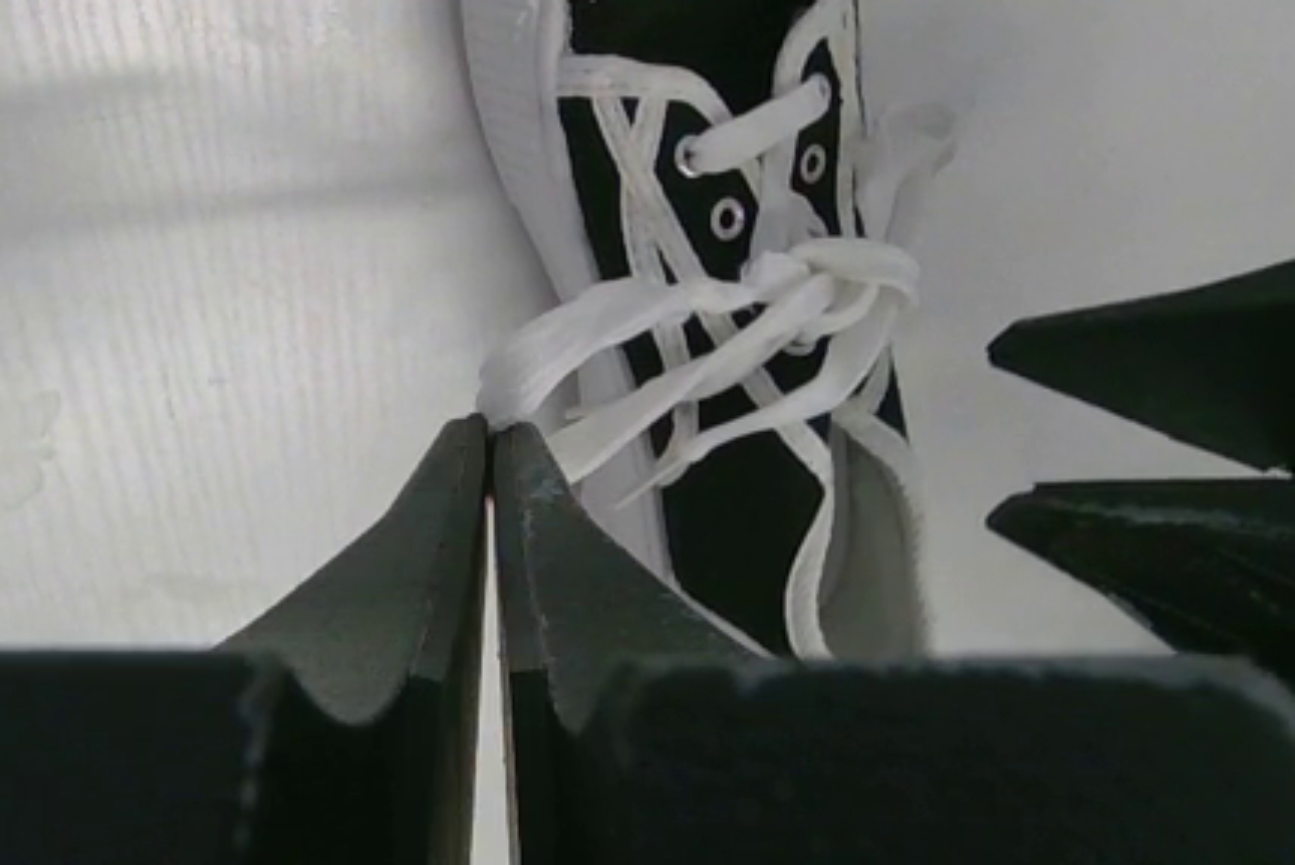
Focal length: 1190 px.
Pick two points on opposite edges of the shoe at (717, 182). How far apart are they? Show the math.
Actual size ≈ 10.3 cm
Opposite edges: (511, 193), (932, 171)
Size in pixels = √((932 − 511)² + (193 − 171)²) = 422 px
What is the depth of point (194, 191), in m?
0.240
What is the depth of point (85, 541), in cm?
25.2
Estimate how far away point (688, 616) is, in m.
0.086
